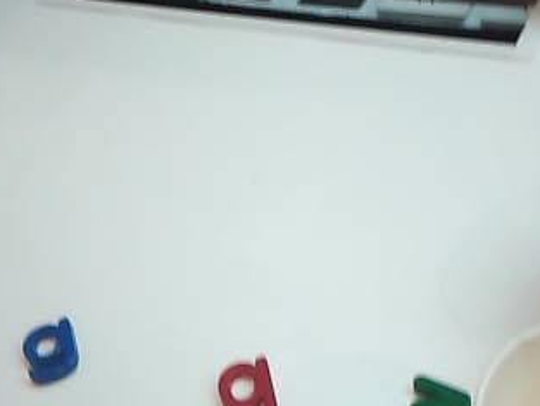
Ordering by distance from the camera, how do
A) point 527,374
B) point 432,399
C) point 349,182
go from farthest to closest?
1. point 349,182
2. point 432,399
3. point 527,374

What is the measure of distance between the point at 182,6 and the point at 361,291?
1.078 feet

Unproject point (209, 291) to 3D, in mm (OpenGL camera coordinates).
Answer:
(-29, -42, -378)

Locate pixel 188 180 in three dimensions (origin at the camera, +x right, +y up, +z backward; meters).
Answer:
(-0.046, 0.013, -0.444)

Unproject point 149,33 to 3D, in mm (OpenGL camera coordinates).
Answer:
(-89, 124, -582)

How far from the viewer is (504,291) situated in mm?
348

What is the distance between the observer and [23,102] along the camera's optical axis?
0.536 metres

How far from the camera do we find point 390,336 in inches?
13.36

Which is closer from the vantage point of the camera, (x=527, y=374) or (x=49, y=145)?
(x=527, y=374)

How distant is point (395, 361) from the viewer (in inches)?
12.98

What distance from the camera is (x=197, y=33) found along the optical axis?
22.44 inches

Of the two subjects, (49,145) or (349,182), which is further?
(49,145)

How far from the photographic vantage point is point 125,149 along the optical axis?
477mm

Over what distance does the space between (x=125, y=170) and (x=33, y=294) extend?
9.7 centimetres

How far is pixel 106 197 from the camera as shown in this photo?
445 mm

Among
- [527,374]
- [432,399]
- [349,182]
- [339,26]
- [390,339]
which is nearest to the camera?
[527,374]

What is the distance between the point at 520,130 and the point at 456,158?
4.1 centimetres

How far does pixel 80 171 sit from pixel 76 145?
2.8cm

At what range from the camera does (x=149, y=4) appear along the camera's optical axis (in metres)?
0.617

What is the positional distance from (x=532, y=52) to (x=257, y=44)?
0.183m

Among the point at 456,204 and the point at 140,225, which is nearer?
the point at 456,204

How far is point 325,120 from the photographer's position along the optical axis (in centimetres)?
46.6
